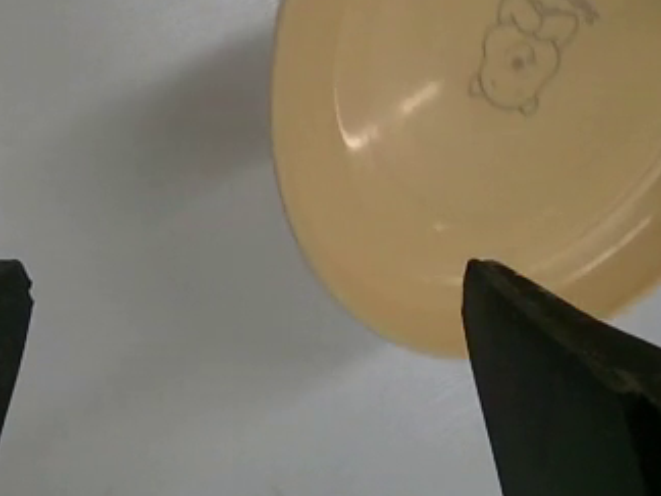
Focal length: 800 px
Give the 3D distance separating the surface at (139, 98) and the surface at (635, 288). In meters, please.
0.245 m
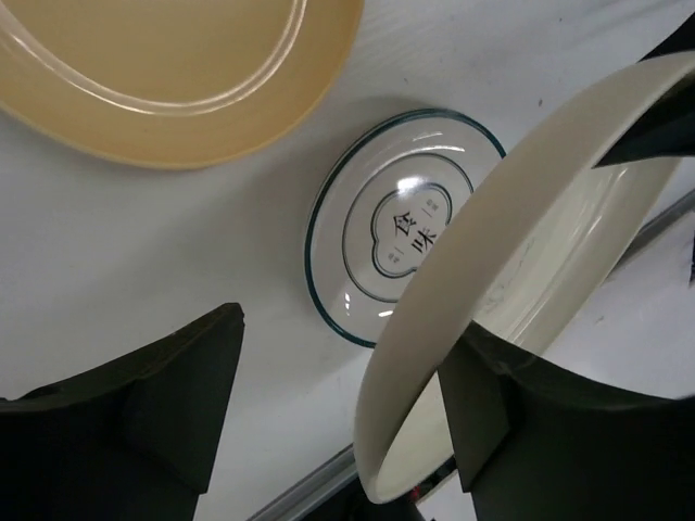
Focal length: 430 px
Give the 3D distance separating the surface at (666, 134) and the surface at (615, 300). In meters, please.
0.428 m
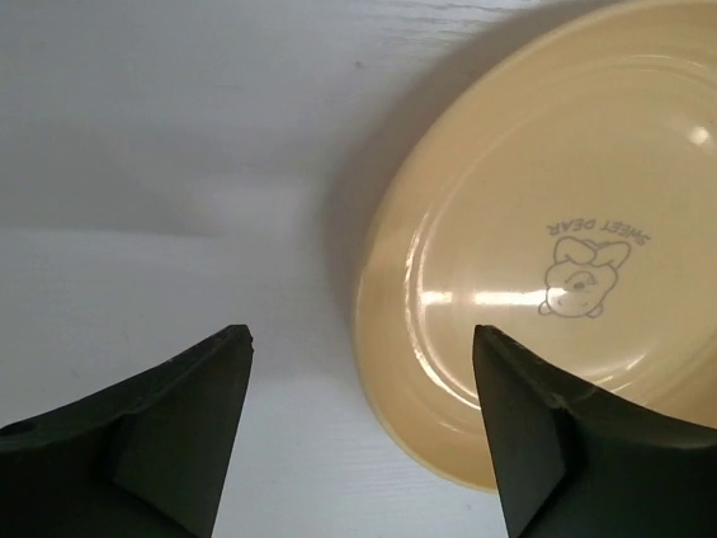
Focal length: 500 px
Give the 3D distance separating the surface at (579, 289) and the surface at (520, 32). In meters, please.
0.100 m
